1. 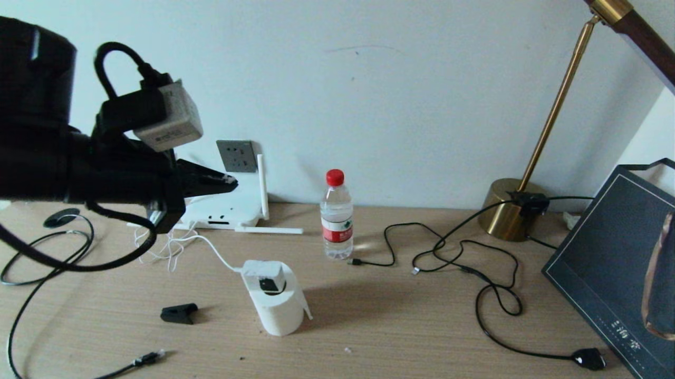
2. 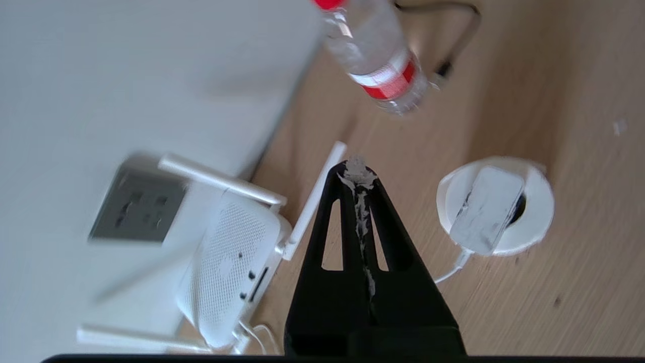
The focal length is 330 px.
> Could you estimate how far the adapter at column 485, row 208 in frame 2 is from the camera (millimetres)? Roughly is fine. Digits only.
246
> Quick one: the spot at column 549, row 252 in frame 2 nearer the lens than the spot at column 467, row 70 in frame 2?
Yes.
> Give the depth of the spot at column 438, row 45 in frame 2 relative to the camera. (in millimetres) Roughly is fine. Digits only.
413
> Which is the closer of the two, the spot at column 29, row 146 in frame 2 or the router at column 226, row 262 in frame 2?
spot at column 29, row 146 in frame 2
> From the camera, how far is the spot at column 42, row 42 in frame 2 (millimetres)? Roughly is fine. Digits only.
276
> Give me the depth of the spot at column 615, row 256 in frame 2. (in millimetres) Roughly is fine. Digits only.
291
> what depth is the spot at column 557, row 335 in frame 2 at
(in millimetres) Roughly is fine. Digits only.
304
